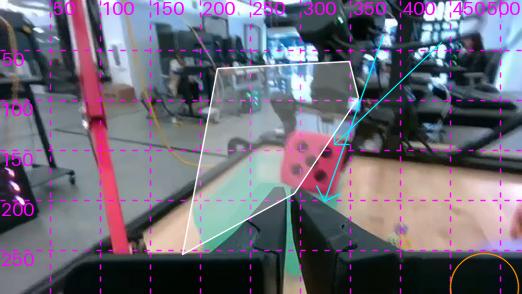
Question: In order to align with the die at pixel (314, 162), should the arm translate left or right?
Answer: right

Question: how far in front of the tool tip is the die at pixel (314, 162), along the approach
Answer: 23.8 centimeters

